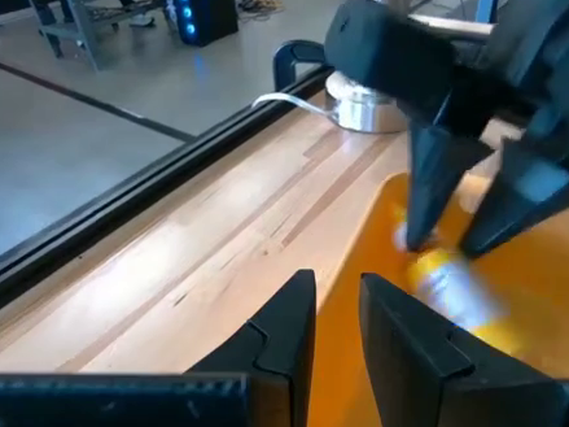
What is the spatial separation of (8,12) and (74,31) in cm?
155.9

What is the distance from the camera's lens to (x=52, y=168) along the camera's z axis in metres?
2.276

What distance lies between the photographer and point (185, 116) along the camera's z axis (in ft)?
8.561

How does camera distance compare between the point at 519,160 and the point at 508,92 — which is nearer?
the point at 508,92

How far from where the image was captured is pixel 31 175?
223.6cm

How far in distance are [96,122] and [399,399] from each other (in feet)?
9.489

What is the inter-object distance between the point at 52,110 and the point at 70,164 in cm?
79.1

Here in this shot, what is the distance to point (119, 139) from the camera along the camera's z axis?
2455 millimetres

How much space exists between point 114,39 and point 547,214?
4.460 metres

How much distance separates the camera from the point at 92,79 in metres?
3.232

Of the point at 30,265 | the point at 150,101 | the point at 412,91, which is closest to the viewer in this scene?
the point at 412,91

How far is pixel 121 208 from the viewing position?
38.3 cm

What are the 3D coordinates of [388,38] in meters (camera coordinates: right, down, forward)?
(0.039, -0.065, 0.155)

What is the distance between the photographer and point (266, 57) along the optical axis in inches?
129.50

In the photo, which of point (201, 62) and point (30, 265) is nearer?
point (30, 265)

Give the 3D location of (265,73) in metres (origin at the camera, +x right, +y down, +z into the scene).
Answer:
(-0.137, -1.009, 3.054)

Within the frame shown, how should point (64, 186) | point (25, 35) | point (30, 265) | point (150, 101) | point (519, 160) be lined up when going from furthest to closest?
point (25, 35) > point (150, 101) > point (64, 186) > point (30, 265) > point (519, 160)

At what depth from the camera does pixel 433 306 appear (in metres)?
0.209

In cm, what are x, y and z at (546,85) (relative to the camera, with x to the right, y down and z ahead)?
(10.6, -5.2, 16.5)

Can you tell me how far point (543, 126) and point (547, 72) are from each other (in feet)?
0.094

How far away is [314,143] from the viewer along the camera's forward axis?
0.464 metres

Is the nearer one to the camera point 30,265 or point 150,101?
point 30,265

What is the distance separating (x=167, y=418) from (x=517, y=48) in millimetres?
194
